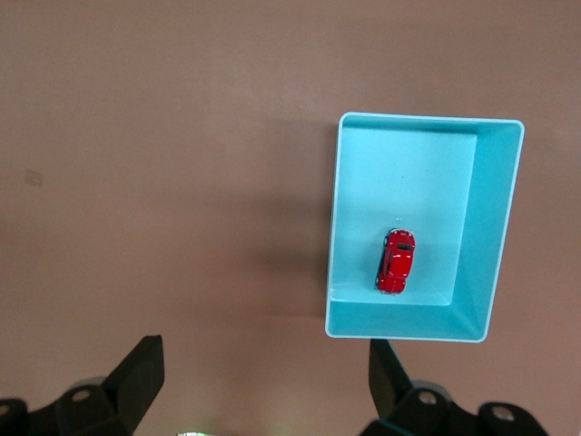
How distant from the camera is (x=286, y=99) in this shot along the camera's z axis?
541 mm

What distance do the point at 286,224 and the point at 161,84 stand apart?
29.3 centimetres

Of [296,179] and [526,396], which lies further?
[526,396]

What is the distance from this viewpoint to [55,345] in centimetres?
63.5

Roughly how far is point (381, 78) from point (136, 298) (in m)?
0.55

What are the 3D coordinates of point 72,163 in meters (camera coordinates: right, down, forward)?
(-0.356, -0.091, 0.563)

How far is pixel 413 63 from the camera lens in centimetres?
52.8

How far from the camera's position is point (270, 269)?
23.70 inches

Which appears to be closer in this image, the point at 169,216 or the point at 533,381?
the point at 169,216

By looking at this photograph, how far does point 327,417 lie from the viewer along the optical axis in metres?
0.67

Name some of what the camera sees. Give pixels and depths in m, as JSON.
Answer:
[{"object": "box", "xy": [490, 227], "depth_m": 0.513}, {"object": "toy", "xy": [397, 261], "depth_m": 0.553}]

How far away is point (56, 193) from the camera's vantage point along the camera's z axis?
0.57m

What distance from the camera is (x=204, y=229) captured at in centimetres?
58.6

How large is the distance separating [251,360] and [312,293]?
17.1 centimetres

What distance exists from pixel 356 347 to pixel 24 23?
74.2cm

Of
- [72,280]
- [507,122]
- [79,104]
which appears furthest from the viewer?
[72,280]

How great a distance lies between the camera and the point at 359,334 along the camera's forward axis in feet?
1.70

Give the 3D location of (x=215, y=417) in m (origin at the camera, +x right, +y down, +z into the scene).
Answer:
(-0.148, 0.380, 0.670)
